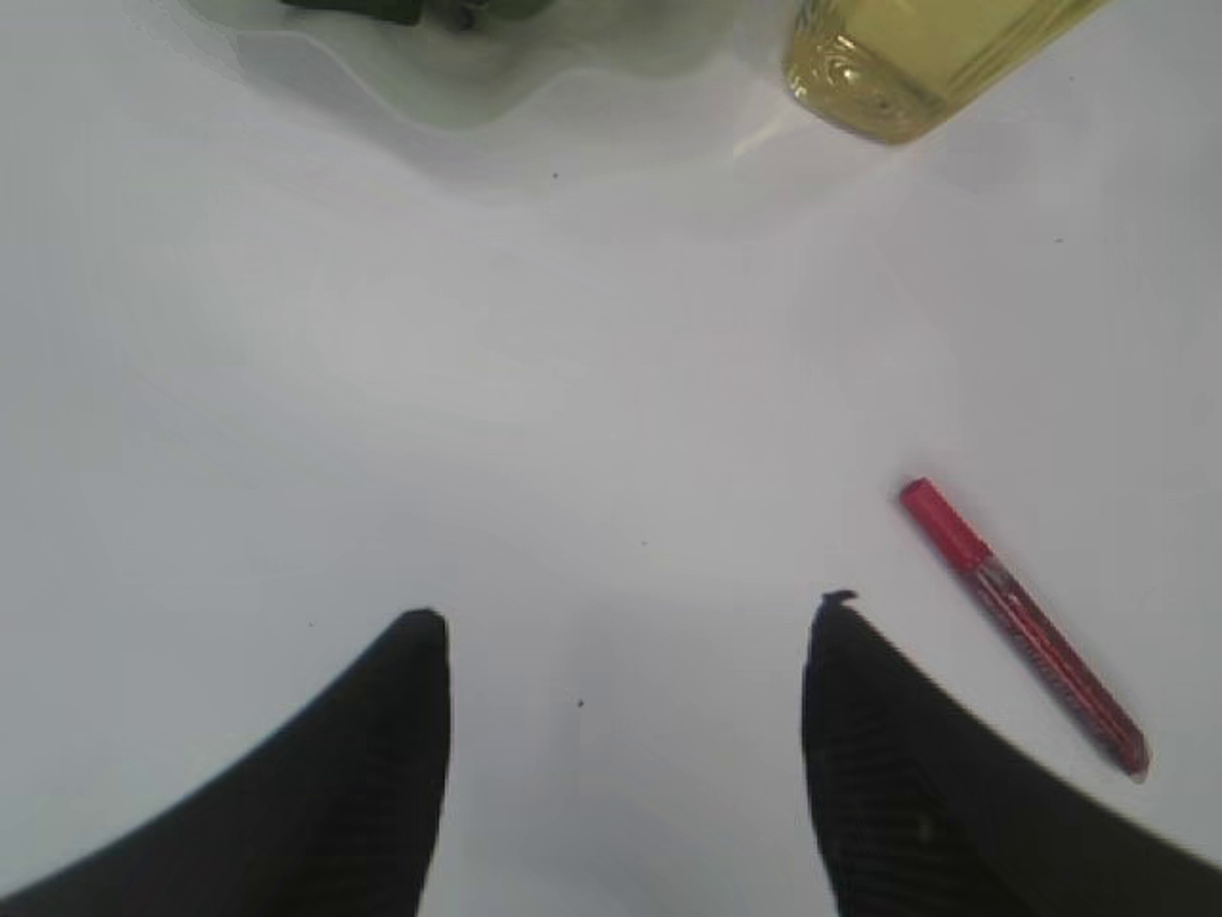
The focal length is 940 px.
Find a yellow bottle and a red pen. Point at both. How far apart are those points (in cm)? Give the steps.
Yellow bottle: at (884, 67), depth ≈ 30.5 cm
Red pen: at (1028, 629), depth ≈ 32.4 cm
Gap in the image plane ≈ 19.3 cm
Depth gap = 32.4 - 30.5 = 1.9 cm
Distance = √(gap in the image plane² + depth gap²) = √(19.3² + 1.9²) = 19.4 cm
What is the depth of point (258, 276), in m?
0.299
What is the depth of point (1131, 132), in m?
0.342
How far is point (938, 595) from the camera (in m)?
0.325
